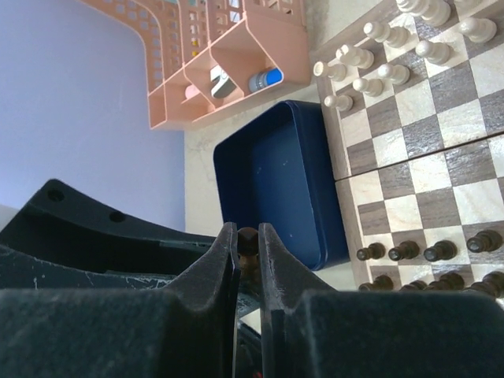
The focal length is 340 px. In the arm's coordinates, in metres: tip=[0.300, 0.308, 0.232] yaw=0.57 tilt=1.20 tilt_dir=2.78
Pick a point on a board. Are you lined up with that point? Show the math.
Board: at (456, 149)
Going straight down, the gripper lands at: (462, 208)
Gap right in the image ~ -0.004 m
Gap up in the image ~ 0.043 m
Image right, in the arm's axes = (cos(yaw), sin(yaw)) = (cos(0.57), sin(0.57)) = (0.842, 0.540)
Image up, in the arm's axes = (-sin(yaw), cos(yaw)) = (-0.540, 0.842)
Move = gap right * image right + gap up * image up = -0.004 * (0.842, 0.540) + 0.043 * (-0.540, 0.842) = (-0.027, 0.034) m
Goal = tip + move = (0.300, 0.308) + (-0.027, 0.034) = (0.273, 0.342) m
Distance to move = sqrt((-0.027)**2 + 0.034**2) = 0.043 m
Lined up (within 0.02 m)? 0.043 >= 0.02, so no
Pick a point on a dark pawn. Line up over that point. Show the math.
Dark pawn: at (442, 251)
Going straight down, the gripper lands at: (462, 208)
Gap right in the image ~ -0.007 m
Gap up in the image ~ -0.033 m
Image right, in the arm's axes = (cos(yaw), sin(yaw)) = (cos(0.57), sin(0.57)) = (0.842, 0.540)
Image up, in the arm's axes = (-sin(yaw), cos(yaw)) = (-0.540, 0.842)
Move = gap right * image right + gap up * image up = -0.007 * (0.842, 0.540) + (-0.033) * (-0.540, 0.842) = (0.012, -0.032) m
Goal = tip + move = (0.300, 0.308) + (0.012, -0.032) = (0.312, 0.276) m
Distance to move = sqrt(0.012**2 + (-0.032)**2) = 0.034 m
Lined up before moving (within 0.02 m)? 0.034 >= 0.02, so no
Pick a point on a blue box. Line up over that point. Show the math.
Blue box: at (275, 180)
Going straight down, the gripper lands at: (462, 208)
Gap right in the image ~ -0.254 m
Gap up in the image ~ 0.018 m
Image right, in the arm's axes = (cos(yaw), sin(yaw)) = (cos(0.57), sin(0.57)) = (0.842, 0.540)
Image up, in the arm's axes = (-sin(yaw), cos(yaw)) = (-0.540, 0.842)
Move = gap right * image right + gap up * image up = -0.254 * (0.842, 0.540) + 0.018 * (-0.540, 0.842) = (-0.224, -0.122) m
Goal = tip + move = (0.300, 0.308) + (-0.224, -0.122) = (0.076, 0.186) m
Distance to move = sqrt((-0.224)**2 + (-0.122)**2) = 0.255 m
Lined up before moving (within 0.02 m)? 0.255 >= 0.02, so no
